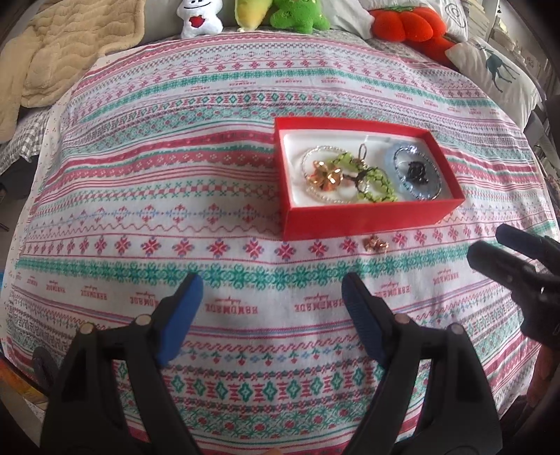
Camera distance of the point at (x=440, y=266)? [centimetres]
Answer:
About 17 centimetres.
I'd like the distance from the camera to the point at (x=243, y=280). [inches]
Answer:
About 6 inches.
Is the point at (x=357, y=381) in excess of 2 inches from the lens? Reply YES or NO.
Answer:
YES.
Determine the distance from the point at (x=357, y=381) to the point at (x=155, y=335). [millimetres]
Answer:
About 155 millimetres.
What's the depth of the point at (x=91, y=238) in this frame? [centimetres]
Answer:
About 15 centimetres.
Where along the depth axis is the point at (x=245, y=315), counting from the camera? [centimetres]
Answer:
About 15 centimetres.
